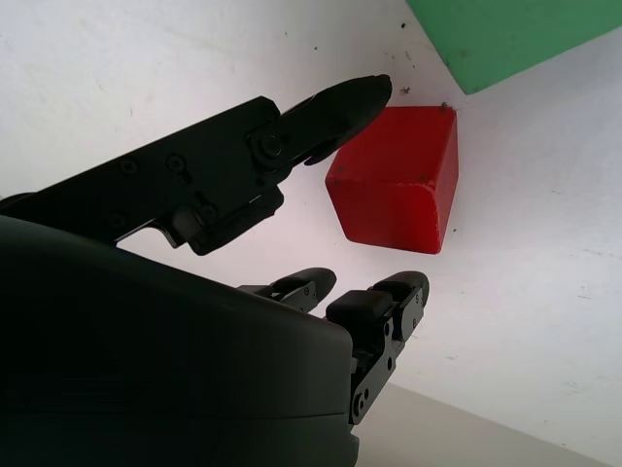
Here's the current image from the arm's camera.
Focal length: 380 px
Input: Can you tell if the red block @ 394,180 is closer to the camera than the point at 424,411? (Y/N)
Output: Y
